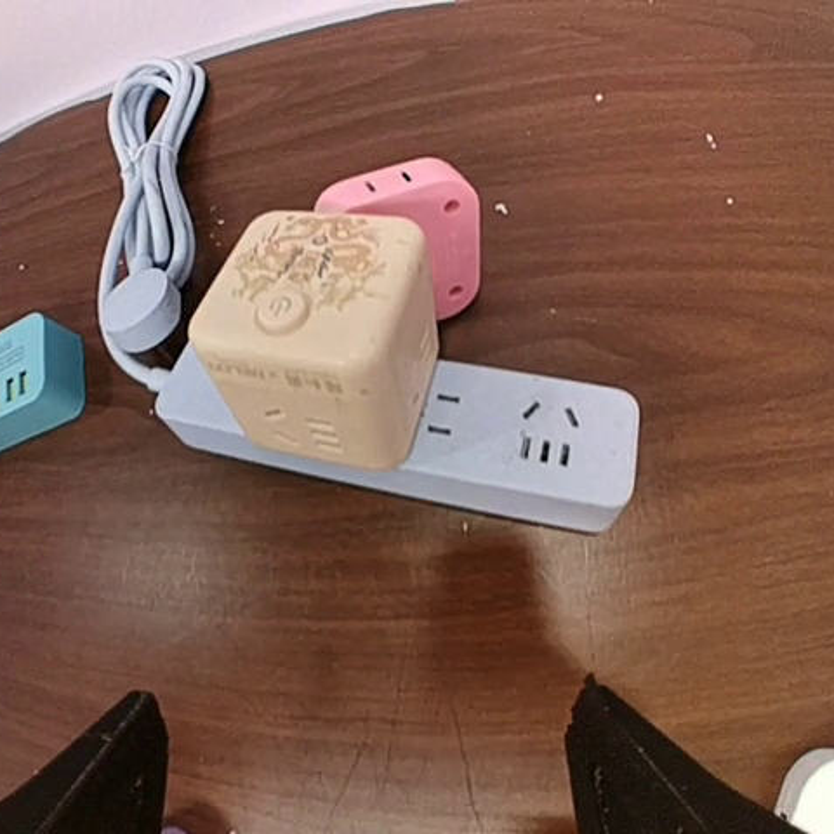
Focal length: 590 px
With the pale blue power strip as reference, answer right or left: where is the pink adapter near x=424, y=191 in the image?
right
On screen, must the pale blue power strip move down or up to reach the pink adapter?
up
